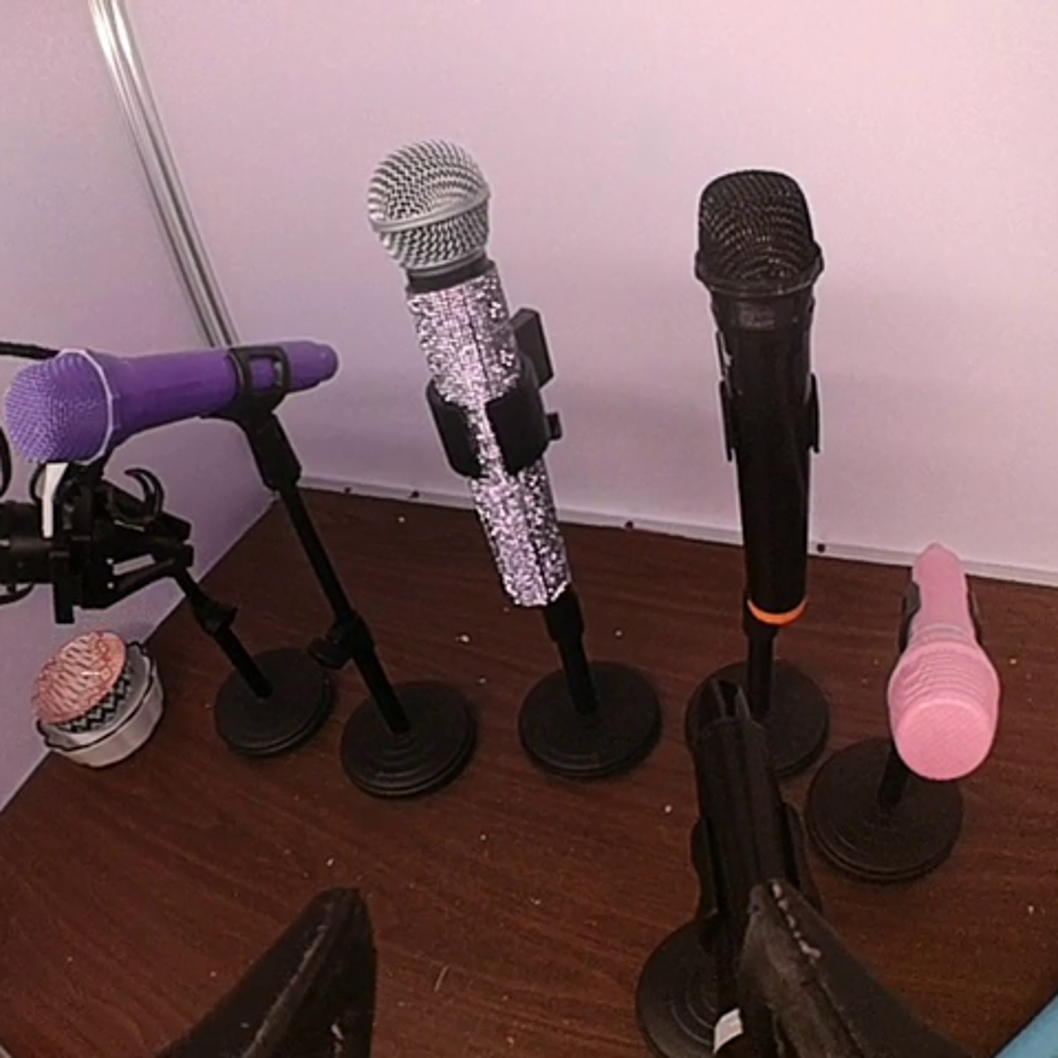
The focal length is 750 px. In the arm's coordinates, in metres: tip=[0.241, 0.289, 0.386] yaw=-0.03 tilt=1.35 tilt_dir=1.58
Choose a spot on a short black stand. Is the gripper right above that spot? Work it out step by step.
Short black stand: pixel (887, 825)
Where the gripper would land: below the picture
Gap right in the picture ≈ 0.158 m
Gap up in the picture ≈ 0.187 m
Picture right, in the arm's axes = (cos(yaw), sin(yaw)) = (cos(-0.03), sin(-0.03)) = (1.000, -0.030)
Picture up, in the arm's axes = (-sin(yaw), cos(yaw)) = (0.030, 1.000)
Move = gap right · picture right + gap up · picture up = 0.158 · (1.000, -0.030) + 0.187 · (0.030, 1.000) = (0.164, 0.182) m
Target = tip + move = (0.241, 0.289) + (0.164, 0.182) = (0.405, 0.471) m
Length of the move = √(0.164² + 0.182²) = 0.245 m
Lined up (within 0.02 m)? 0.245 ≥ 0.02, so no
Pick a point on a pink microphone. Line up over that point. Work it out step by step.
Pink microphone: pixel (944, 688)
Where the gripper would land: below the picture
Gap right in the picture ≈ 0.118 m
Gap up in the picture ≈ 0.110 m
Picture right, in the arm's axes = (cos(yaw), sin(yaw)) = (cos(-0.03), sin(-0.03)) = (1.000, -0.030)
Picture up, in the arm's axes = (-sin(yaw), cos(yaw)) = (0.030, 1.000)
Move = gap right · picture right + gap up · picture up = 0.118 · (1.000, -0.030) + 0.110 · (0.030, 1.000) = (0.121, 0.106) m
Target = tip + move = (0.241, 0.289) + (0.121, 0.106) = (0.362, 0.395) m
Length of the move = √(0.121² + 0.106²) = 0.161 m
Lined up before the move (within 0.02 m)? 0.161 ≥ 0.02, so no
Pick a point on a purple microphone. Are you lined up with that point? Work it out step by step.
Purple microphone: pixel (78, 402)
Where the gripper would land: below the picture
Gap right in the picture ≈ -0.184 m
Gap up in the picture ≈ 0.190 m
Picture right, in the arm's axes = (cos(yaw), sin(yaw)) = (cos(-0.03), sin(-0.03)) = (1.000, -0.030)
Picture up, in the arm's axes = (-sin(yaw), cos(yaw)) = (0.030, 1.000)
Move = gap right · picture right + gap up · picture up = -0.184 · (1.000, -0.030) + 0.190 · (0.030, 1.000) = (-0.178, 0.196) m
Target = tip + move = (0.241, 0.289) + (-0.178, 0.196) = (0.063, 0.485) m
Length of the move = √((-0.178)² + 0.196²) = 0.265 m
Lined up (within 0.02 m)? 0.265 ≥ 0.02, so no
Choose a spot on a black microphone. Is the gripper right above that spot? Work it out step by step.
Black microphone: pixel (759, 254)
Where the gripper would land: below the picture
Gap right in the picture ≈ 0.079 m
Gap up in the picture ≈ 0.213 m
Picture right, in the arm's axes = (cos(yaw), sin(yaw)) = (cos(-0.03), sin(-0.03)) = (1.000, -0.030)
Picture up, in the arm's axes = (-sin(yaw), cos(yaw)) = (0.030, 1.000)
Move = gap right · picture right + gap up · picture up = 0.079 · (1.000, -0.030) + 0.213 · (0.030, 1.000) = (0.085, 0.211) m
Target = tip + move = (0.241, 0.289) + (0.085, 0.211) = (0.326, 0.500) m
Length of the move = √(0.085² + 0.211²) = 0.227 m
Lined up (within 0.02 m)? 0.227 ≥ 0.02, so no
